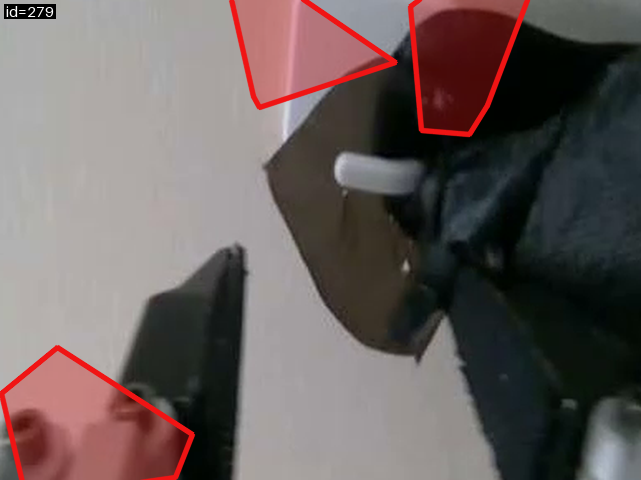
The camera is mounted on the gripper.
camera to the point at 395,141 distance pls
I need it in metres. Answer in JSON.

{"estimate_m": 0.147}

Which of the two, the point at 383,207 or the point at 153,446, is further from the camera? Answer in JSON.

{"estimate": "point at 383,207"}

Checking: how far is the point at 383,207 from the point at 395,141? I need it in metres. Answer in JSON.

{"estimate_m": 0.014}

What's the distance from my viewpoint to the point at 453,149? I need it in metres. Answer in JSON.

{"estimate_m": 0.140}

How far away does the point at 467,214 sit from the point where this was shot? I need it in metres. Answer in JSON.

{"estimate_m": 0.132}

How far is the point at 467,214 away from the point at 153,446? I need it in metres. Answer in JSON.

{"estimate_m": 0.084}

